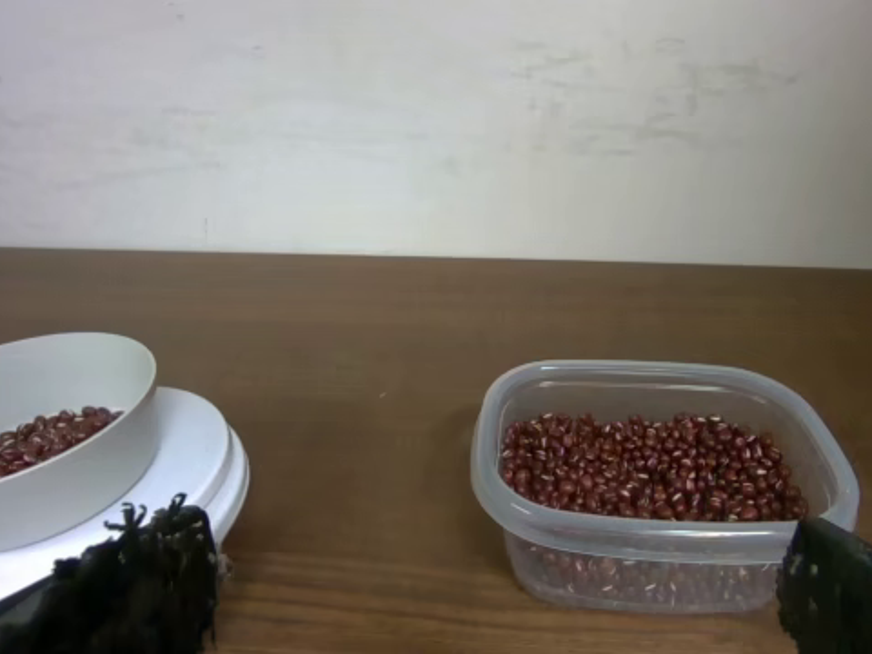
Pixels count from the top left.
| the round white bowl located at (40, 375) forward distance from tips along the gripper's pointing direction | 8 in |
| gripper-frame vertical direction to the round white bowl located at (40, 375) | Down |
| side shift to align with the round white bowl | Left 10 in |
